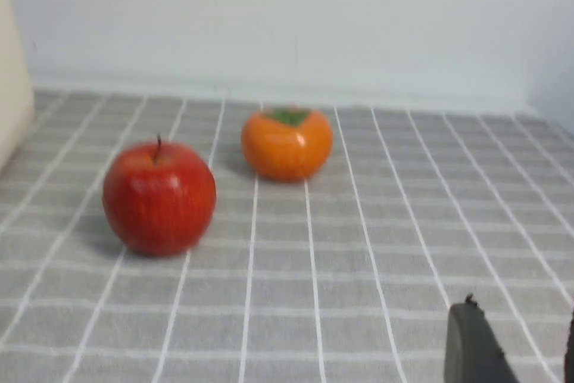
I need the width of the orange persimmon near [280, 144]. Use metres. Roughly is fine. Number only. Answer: 0.09
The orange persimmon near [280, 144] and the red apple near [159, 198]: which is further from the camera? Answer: orange persimmon
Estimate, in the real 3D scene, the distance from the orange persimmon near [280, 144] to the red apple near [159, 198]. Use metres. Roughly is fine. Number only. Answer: 0.15
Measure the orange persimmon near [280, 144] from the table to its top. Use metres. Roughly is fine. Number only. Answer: 0.06
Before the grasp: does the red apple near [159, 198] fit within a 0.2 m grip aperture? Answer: yep
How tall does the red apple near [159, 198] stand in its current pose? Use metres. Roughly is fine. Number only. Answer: 0.07
